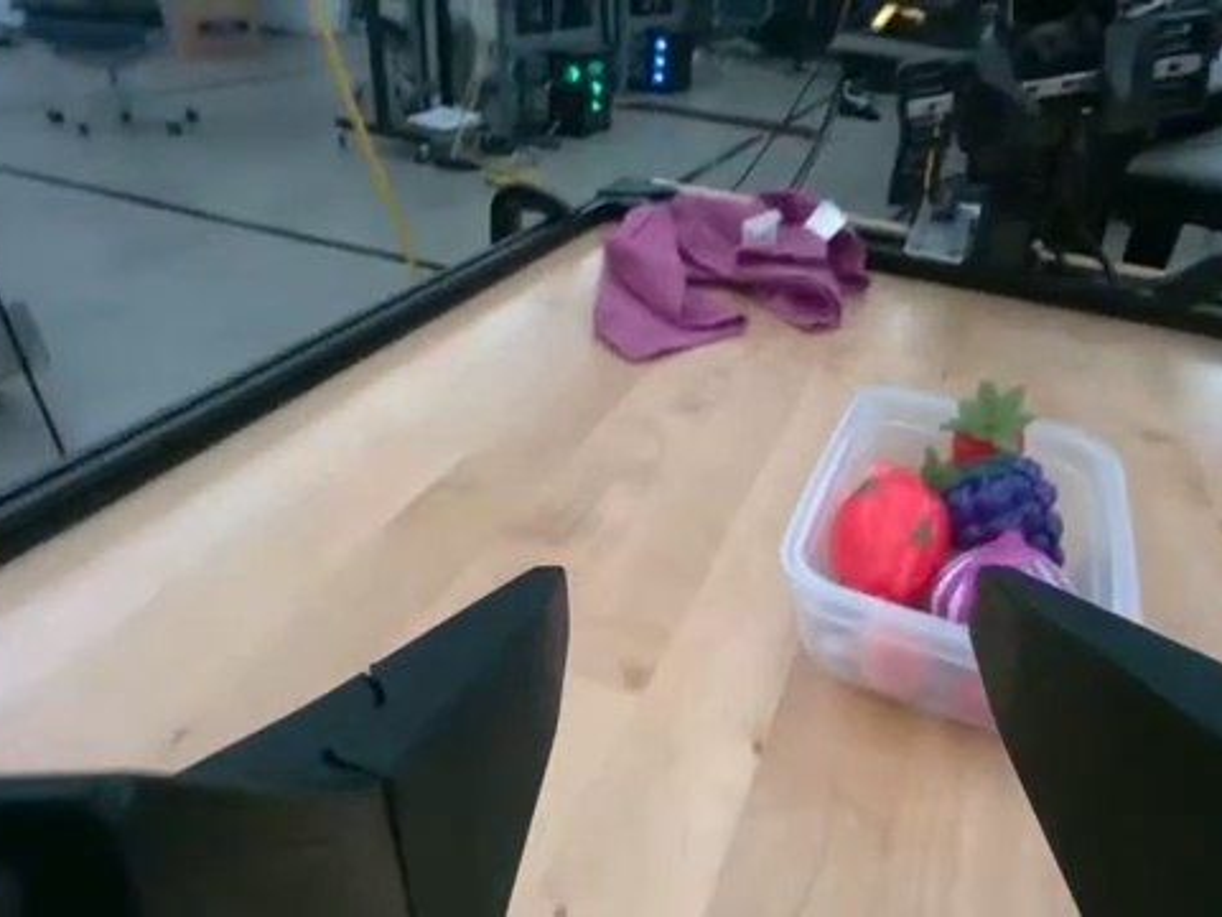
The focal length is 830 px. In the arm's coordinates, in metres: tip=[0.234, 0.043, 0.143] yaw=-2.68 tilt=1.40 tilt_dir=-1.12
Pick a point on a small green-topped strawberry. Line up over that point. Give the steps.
Small green-topped strawberry: at (991, 419)
Spot straight below the gripper: below the picture
Offset right in the picture ≈ 0.124 m
Offset up in the picture ≈ 0.242 m
Picture right, in the arm's axes = (cos(yaw), sin(yaw)) = (cos(-2.68), sin(-2.68)) = (-0.895, -0.445)
Picture up, in the arm's axes = (-sin(yaw), cos(yaw)) = (0.445, -0.895)
Move = offset right * picture right + offset up * picture up = 0.124 * (-0.895, -0.445) + 0.242 * (0.445, -0.895) = (-0.003, -0.272) m
Goal = tip + move = (0.234, 0.043) + (-0.003, -0.272) = (0.231, -0.229) m
Distance to move = sqrt((-0.003)^2 + (-0.272)^2) = 0.272 m
Lined up before the move (within 0.02 m)? 0.272 >= 0.02, so no
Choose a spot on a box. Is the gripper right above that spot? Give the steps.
Box: at (894, 650)
Spot straight below the gripper: below the picture
Offset right in the picture ≈ 0.064 m
Offset up in the picture ≈ 0.124 m
Picture right, in the arm's axes = (cos(yaw), sin(yaw)) = (cos(-2.68), sin(-2.68)) = (-0.895, -0.445)
Picture up, in the arm's axes = (-sin(yaw), cos(yaw)) = (0.445, -0.895)
Move = offset right * picture right + offset up * picture up = 0.064 * (-0.895, -0.445) + 0.124 * (0.445, -0.895) = (-0.002, -0.139) m
Goal = tip + move = (0.234, 0.043) + (-0.002, -0.139) = (0.232, -0.096) m
Distance to move = sqrt((-0.002)^2 + (-0.139)^2) = 0.139 m
Lined up (within 0.02 m)? 0.139 >= 0.02, so no
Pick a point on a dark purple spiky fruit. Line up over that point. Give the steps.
Dark purple spiky fruit: at (1004, 495)
Spot straight below the gripper: below the picture
Offset right in the picture ≈ 0.119 m
Offset up in the picture ≈ 0.197 m
Picture right, in the arm's axes = (cos(yaw), sin(yaw)) = (cos(-2.68), sin(-2.68)) = (-0.895, -0.445)
Picture up, in the arm's axes = (-sin(yaw), cos(yaw)) = (0.445, -0.895)
Move = offset right * picture right + offset up * picture up = 0.119 * (-0.895, -0.445) + 0.197 * (0.445, -0.895) = (-0.019, -0.229) m
Goal = tip + move = (0.234, 0.043) + (-0.019, -0.229) = (0.215, -0.186) m
Distance to move = sqrt((-0.019)^2 + (-0.229)^2) = 0.230 m
Lined up before the move (within 0.02 m)? 0.230 >= 0.02, so no
